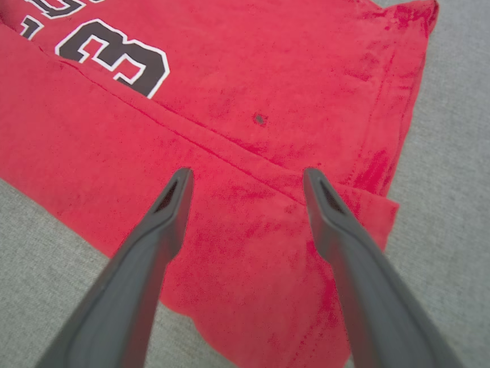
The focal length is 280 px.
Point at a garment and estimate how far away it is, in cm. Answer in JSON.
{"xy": [84, 142], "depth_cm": 15.8}
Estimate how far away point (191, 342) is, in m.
0.129
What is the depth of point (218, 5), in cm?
20.9
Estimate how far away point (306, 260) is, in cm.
13.5
